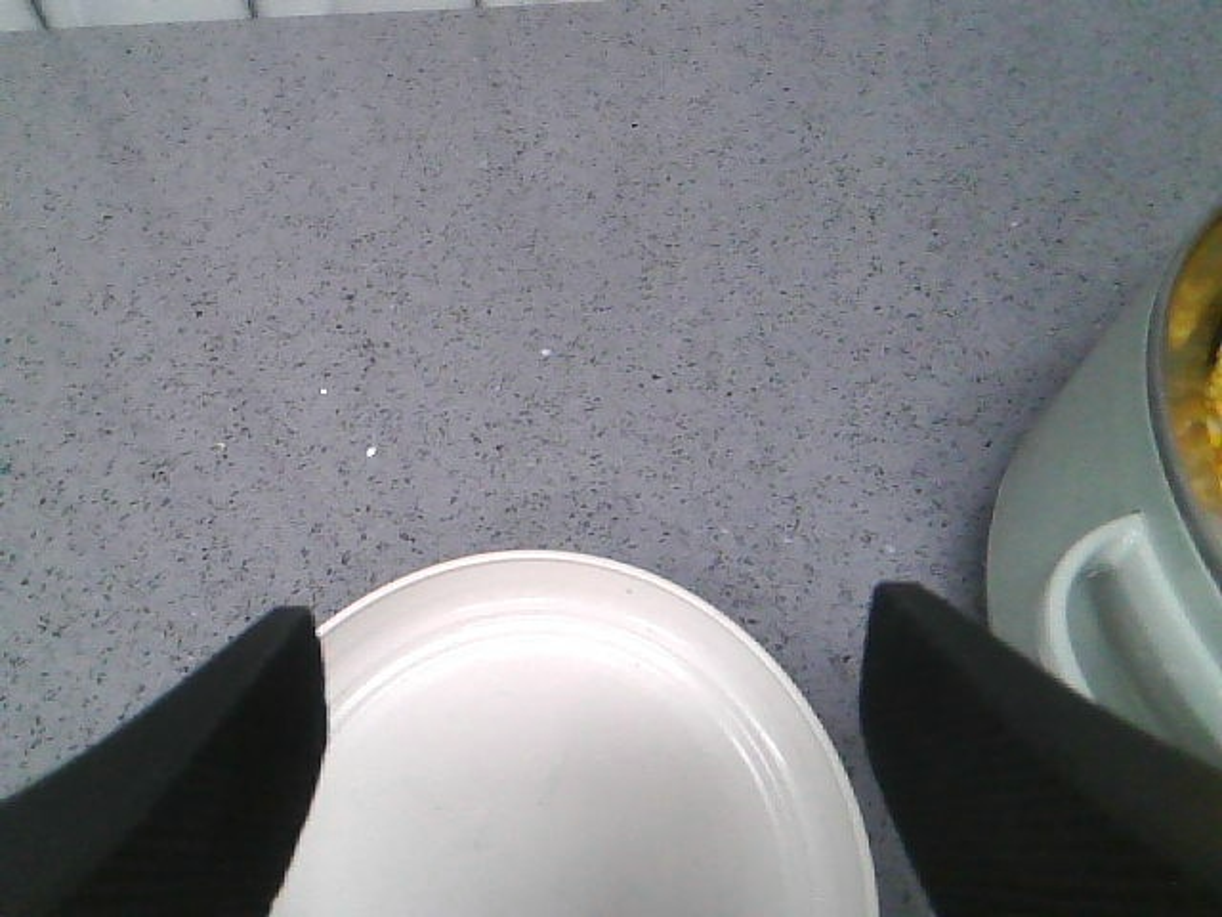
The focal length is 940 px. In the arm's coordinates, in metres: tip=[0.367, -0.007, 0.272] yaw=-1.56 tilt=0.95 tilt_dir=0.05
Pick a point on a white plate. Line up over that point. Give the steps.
White plate: at (562, 744)
Going straight down, the gripper lands at: (600, 875)
Offset right in the picture ≈ -0.013 m
Offset up in the picture ≈ 0.038 m
Picture right, in the arm's axes = (cos(yaw), sin(yaw)) = (cos(-1.56), sin(-1.56)) = (0.011, -1.000)
Picture up, in the arm's axes = (-sin(yaw), cos(yaw)) = (1.000, 0.011)
Move = offset right × picture right + offset up × picture up = -0.013 × (0.011, -1.000) + 0.038 × (1.000, 0.011) = (0.038, 0.013) m
Target = tip + move = (0.367, -0.007) + (0.038, 0.013) = (0.405, 0.006) m
Length of the move = √(0.038² + 0.013²) = 0.040 m
Lined up already (within 0.02 m)? 0.040 ≥ 0.02, so no
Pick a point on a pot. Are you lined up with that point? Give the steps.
Pot: at (1104, 535)
Going straight down, the gripper lands at: (600, 875)
Offset right in the picture ≈ 0.117 m
Offset up in the picture ≈ 0.056 m
Picture right, in the arm's axes = (cos(yaw), sin(yaw)) = (cos(-1.56), sin(-1.56)) = (0.011, -1.000)
Picture up, in the arm's axes = (-sin(yaw), cos(yaw)) = (1.000, 0.011)
Move = offset right × picture right + offset up × picture up = 0.117 × (0.011, -1.000) + 0.056 × (1.000, 0.011) = (0.057, -0.116) m
Target = tip + move = (0.367, -0.007) + (0.057, -0.116) = (0.424, -0.123) m
Length of the move = √(0.057² + (-0.116)²) = 0.129 m
Lined up (within 0.02 m)? 0.129 ≥ 0.02, so no
